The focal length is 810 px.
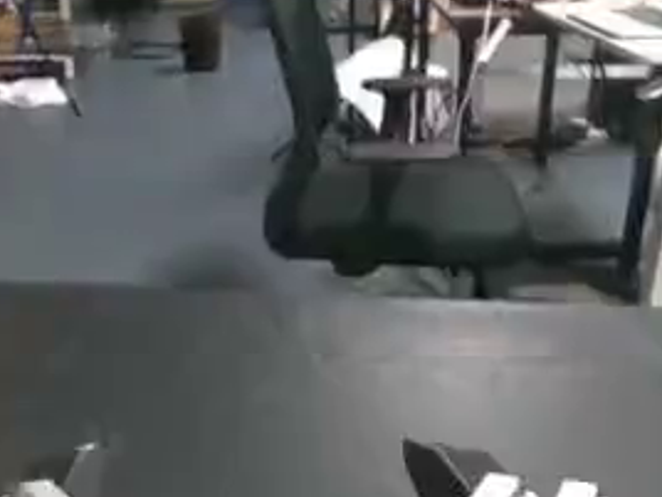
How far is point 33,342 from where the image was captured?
1.872 feet

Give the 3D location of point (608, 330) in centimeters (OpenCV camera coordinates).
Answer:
(19.3, 5.8, 60.1)

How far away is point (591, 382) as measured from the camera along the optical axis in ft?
1.767

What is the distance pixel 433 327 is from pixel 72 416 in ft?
0.868

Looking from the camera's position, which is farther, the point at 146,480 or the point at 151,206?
the point at 151,206

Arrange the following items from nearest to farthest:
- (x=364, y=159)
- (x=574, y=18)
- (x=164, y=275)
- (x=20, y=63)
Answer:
(x=364, y=159), (x=574, y=18), (x=164, y=275), (x=20, y=63)

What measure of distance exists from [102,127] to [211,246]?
168.7 centimetres

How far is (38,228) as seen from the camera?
2.963 m

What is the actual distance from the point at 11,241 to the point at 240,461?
2.666 m

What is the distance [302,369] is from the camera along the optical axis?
1.782 ft

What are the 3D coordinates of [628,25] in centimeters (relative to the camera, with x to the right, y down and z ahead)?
(58.7, -44.4, 171.6)

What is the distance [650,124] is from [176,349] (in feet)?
7.349

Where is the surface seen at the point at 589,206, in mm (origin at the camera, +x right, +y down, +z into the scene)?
(901, -147, 3021)

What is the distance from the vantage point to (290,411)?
500mm

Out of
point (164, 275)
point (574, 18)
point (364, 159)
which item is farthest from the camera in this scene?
point (164, 275)

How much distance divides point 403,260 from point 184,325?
111.3cm

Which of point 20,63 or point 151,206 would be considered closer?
point 151,206

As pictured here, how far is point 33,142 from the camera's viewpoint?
395.6 cm

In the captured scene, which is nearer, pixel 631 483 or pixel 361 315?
pixel 631 483

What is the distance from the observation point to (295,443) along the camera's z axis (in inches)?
18.54

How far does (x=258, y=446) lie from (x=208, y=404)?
53mm

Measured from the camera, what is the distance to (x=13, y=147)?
3.907 m

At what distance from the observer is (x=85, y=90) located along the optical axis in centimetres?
490.0
